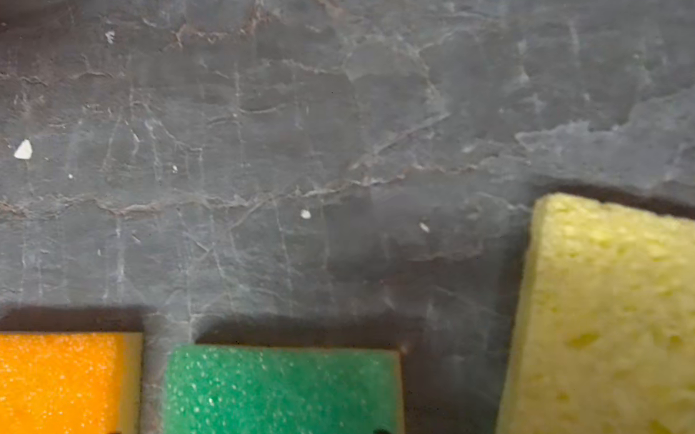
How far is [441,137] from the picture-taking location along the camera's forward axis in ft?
0.551

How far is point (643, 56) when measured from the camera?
16.7cm

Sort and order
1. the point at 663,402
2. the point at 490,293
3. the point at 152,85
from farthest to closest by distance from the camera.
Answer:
1. the point at 152,85
2. the point at 490,293
3. the point at 663,402

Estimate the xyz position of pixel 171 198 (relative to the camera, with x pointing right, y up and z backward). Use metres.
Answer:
(-0.067, 0.007, -0.171)

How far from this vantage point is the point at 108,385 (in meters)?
0.142

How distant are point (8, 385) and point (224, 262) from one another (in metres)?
0.083

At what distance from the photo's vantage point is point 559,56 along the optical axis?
16.9 cm

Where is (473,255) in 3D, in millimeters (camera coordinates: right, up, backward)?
(36, -10, -161)

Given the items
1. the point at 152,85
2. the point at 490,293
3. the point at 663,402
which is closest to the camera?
the point at 663,402

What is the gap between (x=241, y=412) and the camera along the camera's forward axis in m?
0.139

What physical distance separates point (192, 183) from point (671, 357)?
143mm

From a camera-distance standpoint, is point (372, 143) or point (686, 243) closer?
point (686, 243)

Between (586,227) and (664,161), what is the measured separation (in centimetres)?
3.6

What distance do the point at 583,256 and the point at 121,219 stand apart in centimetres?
14.9

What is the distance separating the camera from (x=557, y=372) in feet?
0.461

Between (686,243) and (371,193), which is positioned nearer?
(686,243)

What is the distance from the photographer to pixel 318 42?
0.177 meters

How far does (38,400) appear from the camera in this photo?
0.468ft

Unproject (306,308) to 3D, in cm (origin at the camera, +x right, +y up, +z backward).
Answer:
(-1.5, -2.8, -16.2)

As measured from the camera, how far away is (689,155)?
0.531 ft

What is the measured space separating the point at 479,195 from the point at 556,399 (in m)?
0.056

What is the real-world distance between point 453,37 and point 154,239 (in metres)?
0.125

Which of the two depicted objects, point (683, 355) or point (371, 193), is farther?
point (371, 193)
